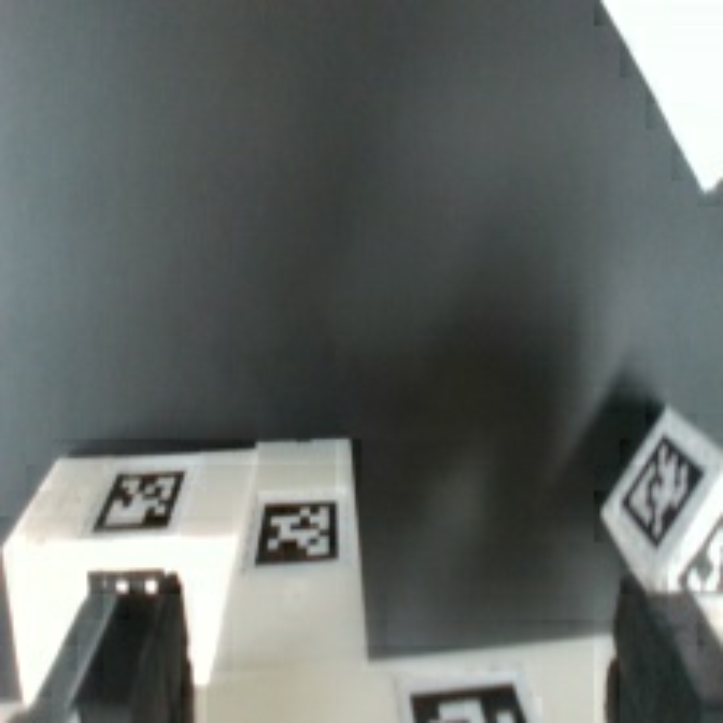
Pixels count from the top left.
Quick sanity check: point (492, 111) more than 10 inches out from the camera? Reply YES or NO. NO
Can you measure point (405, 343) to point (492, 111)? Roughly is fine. Just about 2 inches.
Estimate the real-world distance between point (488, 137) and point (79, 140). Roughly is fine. It's about 5 inches.
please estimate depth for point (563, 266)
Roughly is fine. It's roughly 6 inches from the lens.
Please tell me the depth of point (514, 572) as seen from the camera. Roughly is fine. 7 inches or so.
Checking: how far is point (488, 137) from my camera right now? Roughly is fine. Around 6 inches.
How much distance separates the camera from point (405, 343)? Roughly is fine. 6 inches, roughly.
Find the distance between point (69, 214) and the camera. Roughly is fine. Its depth is about 6 inches.
